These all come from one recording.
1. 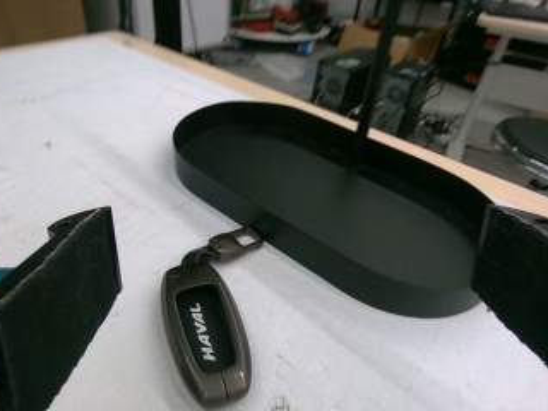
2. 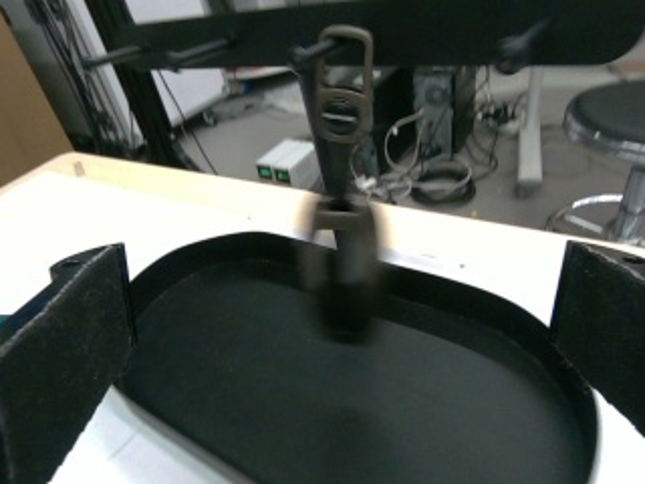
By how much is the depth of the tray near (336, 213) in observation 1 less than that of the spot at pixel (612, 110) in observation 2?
60.2 cm.
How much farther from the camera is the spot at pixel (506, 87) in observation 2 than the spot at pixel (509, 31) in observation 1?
98.3 cm.
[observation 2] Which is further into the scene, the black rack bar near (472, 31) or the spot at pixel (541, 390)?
The spot at pixel (541, 390).
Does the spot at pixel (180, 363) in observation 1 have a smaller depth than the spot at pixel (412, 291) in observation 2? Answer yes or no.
Yes.
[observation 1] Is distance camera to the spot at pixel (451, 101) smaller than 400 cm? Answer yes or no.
Yes.
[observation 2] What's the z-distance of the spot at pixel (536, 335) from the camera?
25.1 cm.
